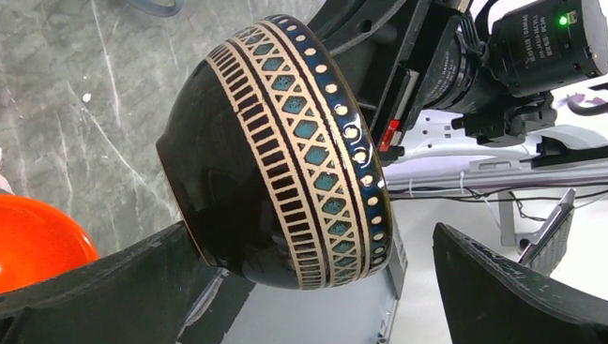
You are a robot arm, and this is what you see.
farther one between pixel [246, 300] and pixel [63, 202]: pixel [246, 300]
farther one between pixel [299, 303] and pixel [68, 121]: pixel [299, 303]
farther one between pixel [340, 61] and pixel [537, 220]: pixel [537, 220]
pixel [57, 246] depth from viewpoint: 24.1 cm
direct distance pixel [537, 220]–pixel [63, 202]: 85.7 cm
